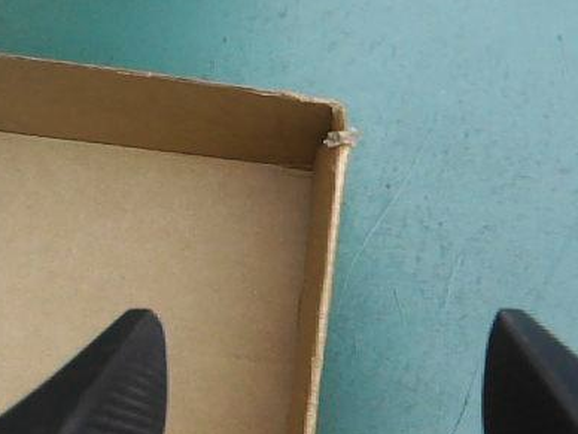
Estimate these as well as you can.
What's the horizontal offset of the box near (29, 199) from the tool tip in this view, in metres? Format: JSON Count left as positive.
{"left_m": 0.140}

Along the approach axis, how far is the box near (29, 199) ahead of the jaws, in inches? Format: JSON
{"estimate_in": 8.9}

